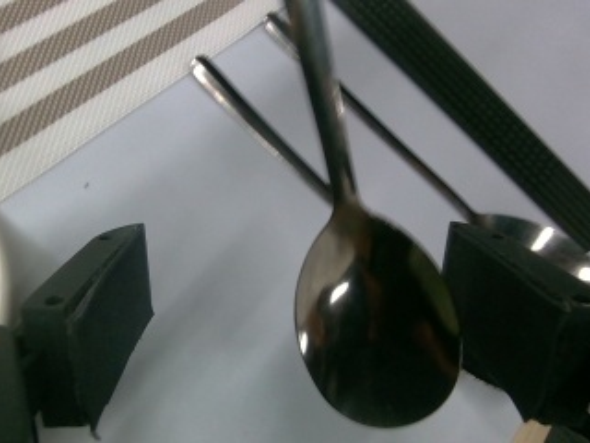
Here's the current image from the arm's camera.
What's the distance from my viewpoint to pixel 166,106, in cm? Number only.
16.3

Order pixel 249,78 and the raised spoon located at 377,314 by distance to the camera: which is closest?
raised spoon located at 377,314

Pixel 528,309: more than 20cm from the lens or not?
no

What is the true 3D distance from the raised spoon located at 377,314 to pixel 172,122, in cm? Number only.
11.7

what depth is pixel 48,379 at
Use cm. Number only.
5.9

Which has the larger distance to the camera, pixel 98,159 or pixel 65,379?
pixel 98,159

